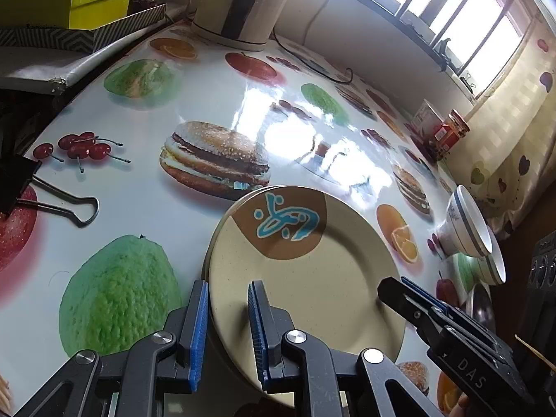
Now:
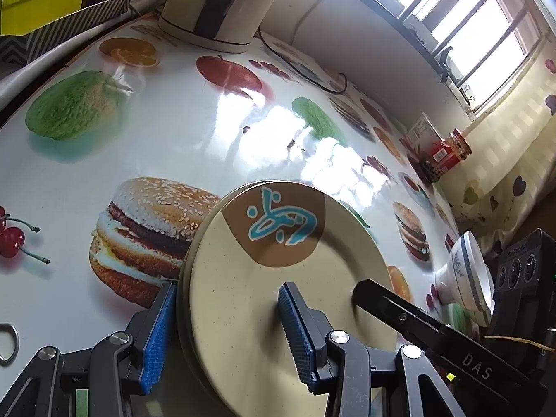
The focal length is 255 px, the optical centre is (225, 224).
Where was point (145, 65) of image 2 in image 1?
[187, 57]
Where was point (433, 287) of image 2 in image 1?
[435, 235]
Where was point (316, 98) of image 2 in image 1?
[324, 86]
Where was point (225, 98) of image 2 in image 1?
[249, 83]
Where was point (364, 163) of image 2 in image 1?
[365, 133]
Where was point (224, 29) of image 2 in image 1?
[245, 32]
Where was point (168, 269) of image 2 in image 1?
[213, 170]
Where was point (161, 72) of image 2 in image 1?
[199, 63]
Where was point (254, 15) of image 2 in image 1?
[268, 20]
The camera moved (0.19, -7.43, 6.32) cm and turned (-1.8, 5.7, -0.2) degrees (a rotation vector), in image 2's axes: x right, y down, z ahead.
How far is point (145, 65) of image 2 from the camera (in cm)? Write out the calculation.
Same point in image 1: (187, 57)
Lens distortion: too large to triangulate
Depth ≈ 21.1 cm
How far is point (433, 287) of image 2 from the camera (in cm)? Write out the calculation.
Same point in image 1: (435, 235)
Lens distortion: too large to triangulate
Depth ≈ 24.7 cm
